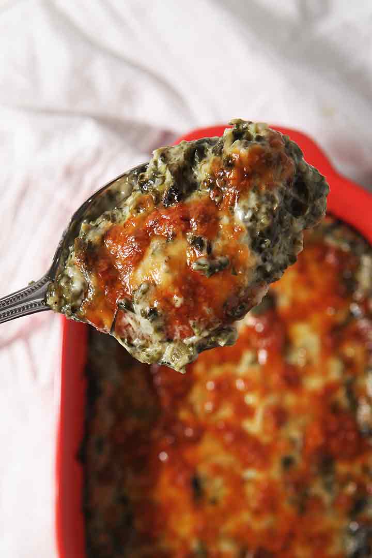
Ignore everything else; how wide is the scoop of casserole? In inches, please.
about 2.3 inches
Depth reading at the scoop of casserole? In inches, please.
about 12.9 inches
